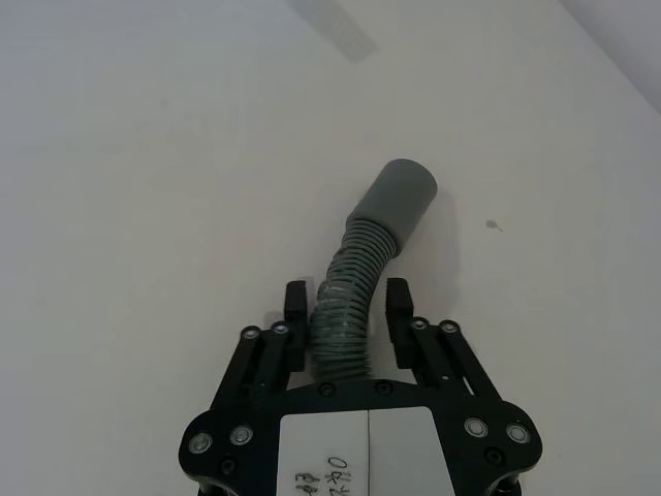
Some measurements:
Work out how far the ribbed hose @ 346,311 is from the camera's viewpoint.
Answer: It's about 6.2 in away.
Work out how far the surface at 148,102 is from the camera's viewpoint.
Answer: It's about 8.5 in away.
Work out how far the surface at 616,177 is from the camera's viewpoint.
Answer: It's about 8.6 in away.
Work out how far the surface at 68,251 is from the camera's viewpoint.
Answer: It's about 7.2 in away.
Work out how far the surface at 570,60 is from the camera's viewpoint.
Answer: It's about 9.9 in away.
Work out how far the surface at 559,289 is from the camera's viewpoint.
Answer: It's about 7.5 in away.
